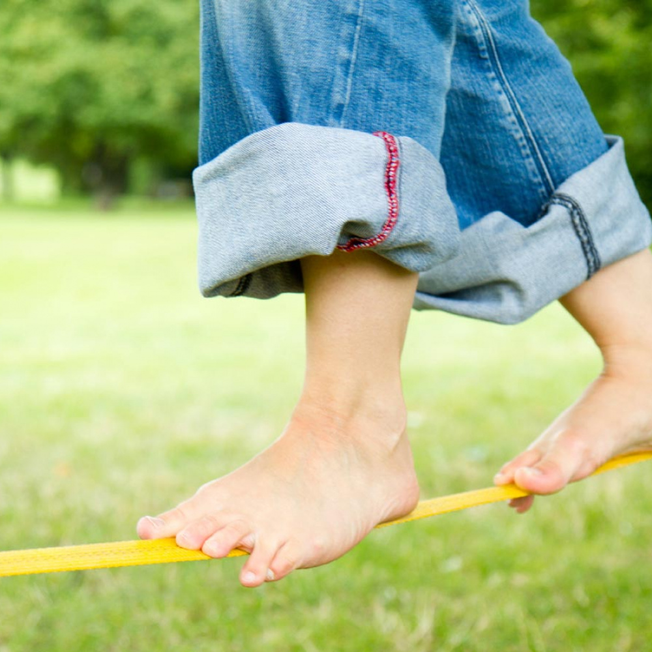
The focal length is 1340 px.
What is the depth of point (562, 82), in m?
1.09
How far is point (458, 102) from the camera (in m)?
1.07
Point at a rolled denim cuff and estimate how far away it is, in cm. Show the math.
Position in the image: (316, 207)
Endpoints: (199, 220), (445, 189)
Span in pixels = sqrt((445 - 199)^2 + (220 - 189)^2) = 248 px
Real span ≈ 17.5 cm
Distance from the camera = focal length * real span / span in pixels = 1340 * 17.5 / 248 = 94.6 cm
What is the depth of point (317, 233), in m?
0.92
